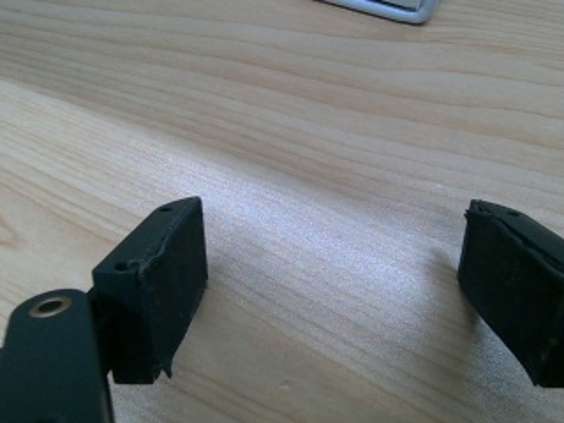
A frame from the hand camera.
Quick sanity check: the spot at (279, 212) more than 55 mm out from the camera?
Yes.

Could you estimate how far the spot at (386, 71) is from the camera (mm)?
Approximately 141 mm.

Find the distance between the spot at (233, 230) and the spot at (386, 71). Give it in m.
Approximately 0.084 m.

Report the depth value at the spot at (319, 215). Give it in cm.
Approximately 11.5 cm.

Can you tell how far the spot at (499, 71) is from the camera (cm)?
Approximately 14.0 cm.

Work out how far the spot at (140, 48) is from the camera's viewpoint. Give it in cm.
Approximately 15.2 cm.

